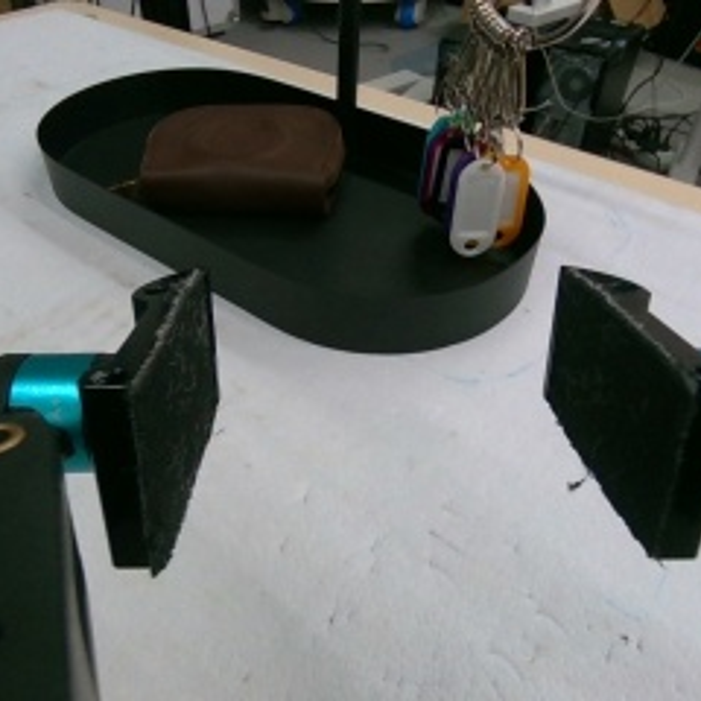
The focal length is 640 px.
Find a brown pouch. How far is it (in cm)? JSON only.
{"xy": [240, 159], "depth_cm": 33.2}
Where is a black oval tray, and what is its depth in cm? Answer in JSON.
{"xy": [357, 278], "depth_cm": 30.1}
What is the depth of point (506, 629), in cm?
18.1
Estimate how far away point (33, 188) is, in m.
0.362
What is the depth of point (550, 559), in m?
0.198
